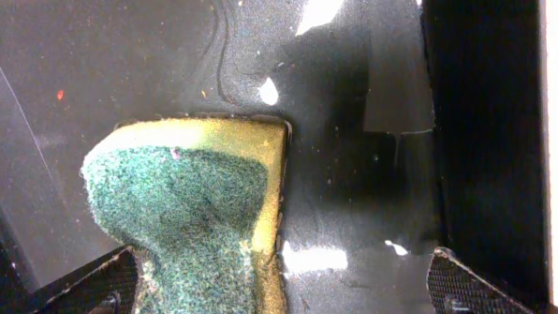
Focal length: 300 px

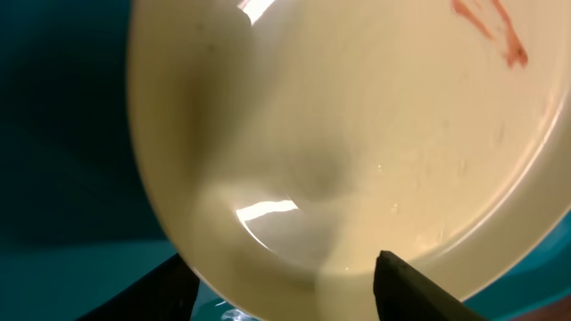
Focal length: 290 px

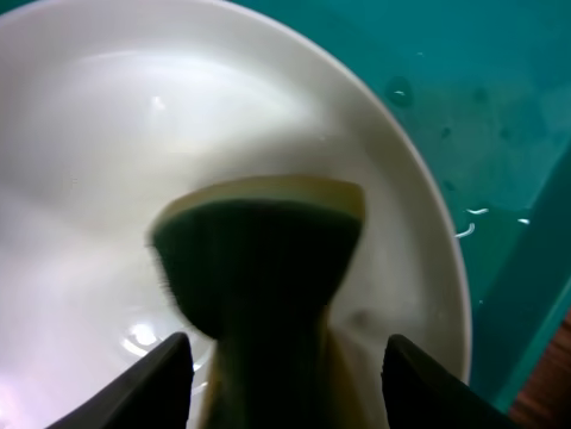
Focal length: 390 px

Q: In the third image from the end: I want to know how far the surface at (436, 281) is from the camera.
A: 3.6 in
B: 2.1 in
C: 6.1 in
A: A
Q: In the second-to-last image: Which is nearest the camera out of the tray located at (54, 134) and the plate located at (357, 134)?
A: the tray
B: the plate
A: A
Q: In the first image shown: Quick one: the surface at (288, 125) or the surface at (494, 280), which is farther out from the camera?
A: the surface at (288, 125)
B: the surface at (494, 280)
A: A
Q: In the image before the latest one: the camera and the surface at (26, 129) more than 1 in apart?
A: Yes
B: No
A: A
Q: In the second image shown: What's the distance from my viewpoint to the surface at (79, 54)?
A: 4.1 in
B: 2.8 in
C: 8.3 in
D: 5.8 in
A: B
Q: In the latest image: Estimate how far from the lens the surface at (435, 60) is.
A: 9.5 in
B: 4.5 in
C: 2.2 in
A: B
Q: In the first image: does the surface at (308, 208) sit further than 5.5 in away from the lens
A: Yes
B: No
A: B
